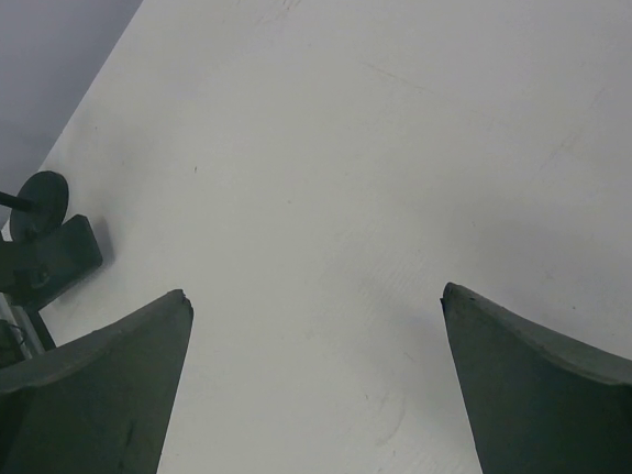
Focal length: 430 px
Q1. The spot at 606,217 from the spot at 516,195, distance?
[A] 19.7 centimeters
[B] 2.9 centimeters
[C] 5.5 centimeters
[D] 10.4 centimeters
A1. C

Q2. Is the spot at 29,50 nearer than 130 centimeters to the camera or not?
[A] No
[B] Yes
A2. B

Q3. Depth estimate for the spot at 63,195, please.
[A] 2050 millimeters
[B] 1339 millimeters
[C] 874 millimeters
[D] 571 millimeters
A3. D

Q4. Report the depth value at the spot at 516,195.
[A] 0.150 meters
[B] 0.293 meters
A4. B

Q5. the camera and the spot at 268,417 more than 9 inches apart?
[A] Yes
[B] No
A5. A

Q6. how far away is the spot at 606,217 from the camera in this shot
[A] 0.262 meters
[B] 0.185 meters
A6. A

